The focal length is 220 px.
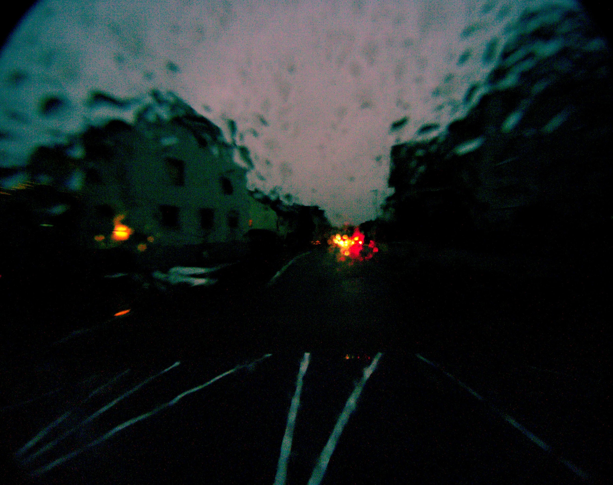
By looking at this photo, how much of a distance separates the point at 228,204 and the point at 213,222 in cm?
192

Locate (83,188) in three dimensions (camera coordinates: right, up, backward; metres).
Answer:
(-11.46, 2.87, -10.98)

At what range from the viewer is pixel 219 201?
14.6 m

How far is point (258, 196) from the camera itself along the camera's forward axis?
34170mm

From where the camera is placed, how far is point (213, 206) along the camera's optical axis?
1404 cm

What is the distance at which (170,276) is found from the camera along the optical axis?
9013mm

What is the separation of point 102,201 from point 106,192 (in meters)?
0.59

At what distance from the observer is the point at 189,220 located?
12.5 metres

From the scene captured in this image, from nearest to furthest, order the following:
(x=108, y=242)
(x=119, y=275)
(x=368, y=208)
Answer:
(x=119, y=275) → (x=108, y=242) → (x=368, y=208)

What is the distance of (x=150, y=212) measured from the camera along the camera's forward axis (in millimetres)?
10533

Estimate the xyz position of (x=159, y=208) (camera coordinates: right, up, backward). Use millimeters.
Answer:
(-7512, 1807, -10886)

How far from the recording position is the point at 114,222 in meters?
10.2

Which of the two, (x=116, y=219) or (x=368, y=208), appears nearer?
(x=116, y=219)

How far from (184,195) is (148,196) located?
1971mm

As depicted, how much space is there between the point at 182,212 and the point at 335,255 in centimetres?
1356

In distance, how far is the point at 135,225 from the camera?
32.6 feet

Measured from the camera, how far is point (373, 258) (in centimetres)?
1679

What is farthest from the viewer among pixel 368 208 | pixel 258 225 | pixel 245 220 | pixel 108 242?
pixel 258 225

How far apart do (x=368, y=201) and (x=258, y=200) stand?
1620 cm

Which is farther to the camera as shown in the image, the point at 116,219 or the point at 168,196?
the point at 168,196

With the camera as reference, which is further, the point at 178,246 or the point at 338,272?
the point at 178,246

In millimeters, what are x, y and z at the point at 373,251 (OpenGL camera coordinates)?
(7316, -717, -24052)

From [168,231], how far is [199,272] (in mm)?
3387
